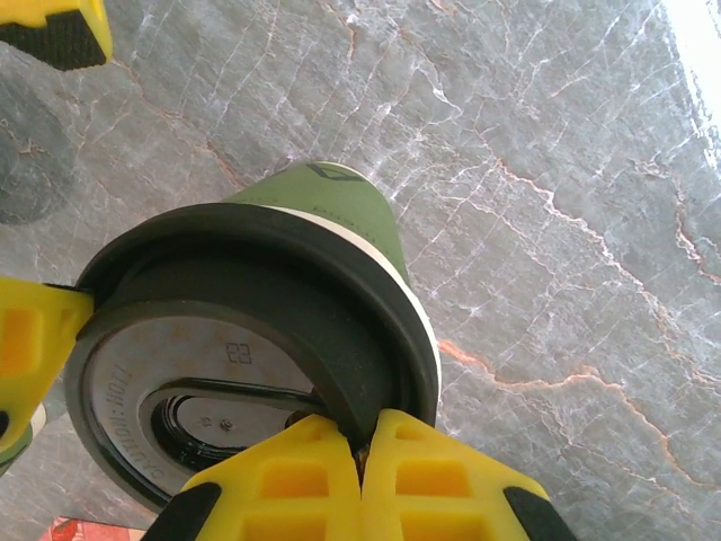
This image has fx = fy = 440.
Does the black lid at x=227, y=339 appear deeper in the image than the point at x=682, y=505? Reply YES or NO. NO.
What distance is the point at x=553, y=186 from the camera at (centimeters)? Around 18.1 centimeters.
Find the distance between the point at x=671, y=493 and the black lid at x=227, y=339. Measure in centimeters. Around 27.4 centimeters.
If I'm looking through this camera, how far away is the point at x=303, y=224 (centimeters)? Around 8.3 centimeters.
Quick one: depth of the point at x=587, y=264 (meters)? Around 0.193 meters.
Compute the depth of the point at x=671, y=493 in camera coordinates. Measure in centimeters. Around 24.0 centimeters.
